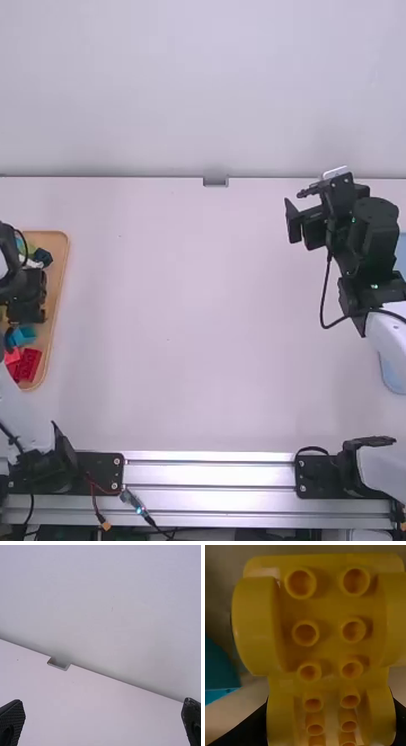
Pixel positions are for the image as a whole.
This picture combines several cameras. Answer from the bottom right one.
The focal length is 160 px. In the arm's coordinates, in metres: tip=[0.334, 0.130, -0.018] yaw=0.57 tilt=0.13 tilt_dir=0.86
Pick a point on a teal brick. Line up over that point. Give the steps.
Teal brick: at (213, 666)
Where the gripper would land: (330, 706)
Offset right in the picture ≈ -0.053 m
Offset up in the picture ≈ 0.033 m
Picture right, in the arm's axes = (cos(yaw), sin(yaw)) = (cos(0.57), sin(0.57)) = (0.842, 0.540)
Picture up, in the arm's axes = (-sin(yaw), cos(yaw)) = (-0.540, 0.842)
Move = offset right · picture right + offset up · picture up = -0.053 · (0.842, 0.540) + 0.033 · (-0.540, 0.842) = (-0.062, -0.001) m
Target = tip + move = (0.334, 0.130) + (-0.062, -0.001) = (0.272, 0.129) m
Length of the move = √((-0.062)² + (-0.001)²) = 0.062 m
Lined up already (within 0.02 m)? 0.062 ≥ 0.02, so no
